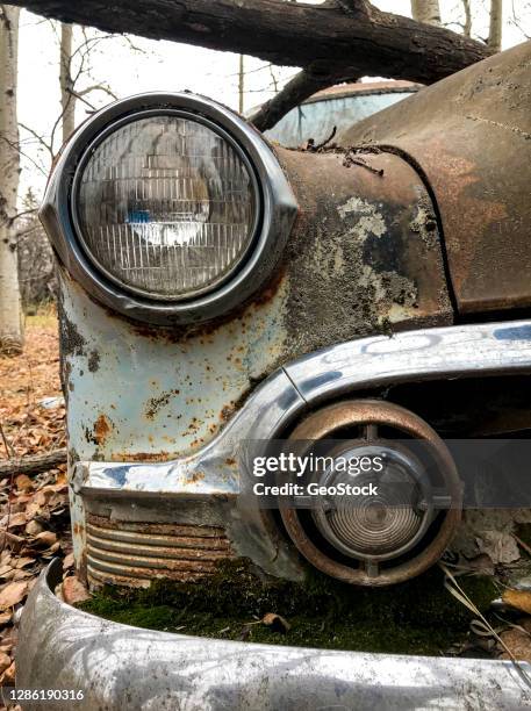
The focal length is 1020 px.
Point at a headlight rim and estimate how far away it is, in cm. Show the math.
Location: (239, 280)
Edge pixels: (40, 213), (293, 220)
Size in pixels = √((293 - 40)² + (220 - 213)²) = 253 px
Actual size ≈ 23.9 cm
Distance from the camera = focal length · actual size / size in pixels = 1020 · 23.9 / 253 = 96.4 cm
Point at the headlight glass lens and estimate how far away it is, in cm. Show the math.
Location: (166, 206)
Edge pixels: (117, 129), (215, 285)
Size in pixels = √((215 - 117)² + (285 - 129)²) = 184 px
Actual size ≈ 17.3 cm
Distance from the camera = focal length · actual size / size in pixels = 1020 · 17.3 / 184 = 95.9 cm
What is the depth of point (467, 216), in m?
1.004
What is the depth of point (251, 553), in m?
0.970
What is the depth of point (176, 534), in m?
0.976
